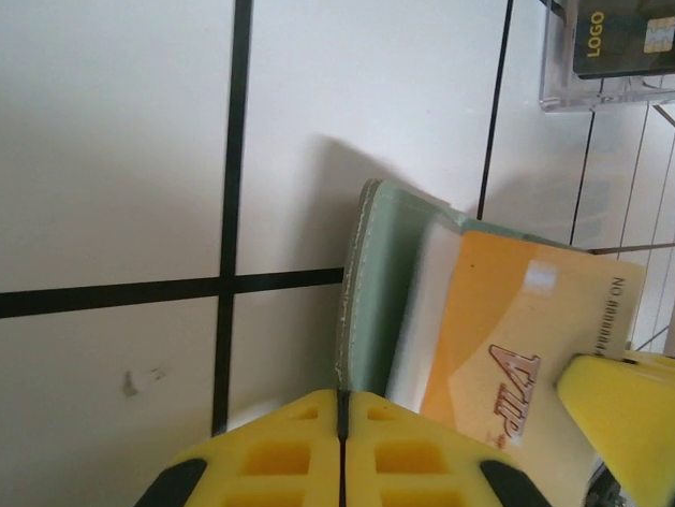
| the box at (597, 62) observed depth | 6.4 inches |
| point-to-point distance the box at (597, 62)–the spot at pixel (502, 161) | 2.1 inches |
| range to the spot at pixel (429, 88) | 4.8 inches |
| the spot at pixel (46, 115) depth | 2.5 inches |
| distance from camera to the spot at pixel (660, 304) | 17.4 inches |
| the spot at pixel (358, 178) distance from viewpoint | 4.3 inches |
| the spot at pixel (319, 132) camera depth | 3.8 inches |
